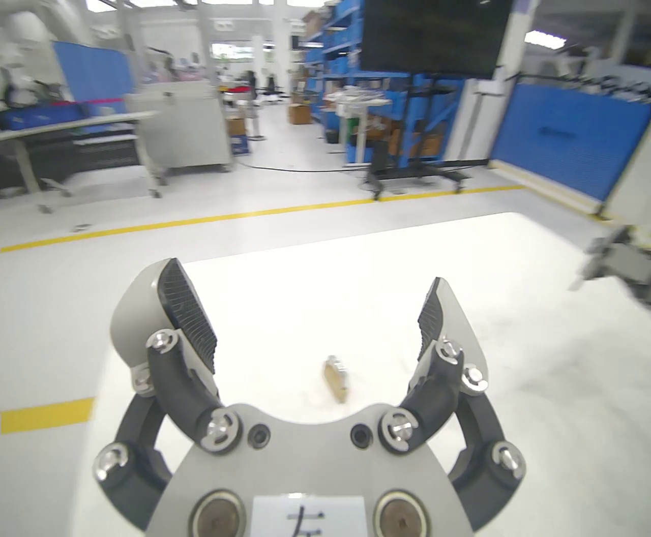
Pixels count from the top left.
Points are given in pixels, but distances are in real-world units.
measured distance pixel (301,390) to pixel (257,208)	2.08 m.
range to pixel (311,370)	0.33 m.
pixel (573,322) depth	0.39 m.
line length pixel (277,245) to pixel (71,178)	2.91 m.
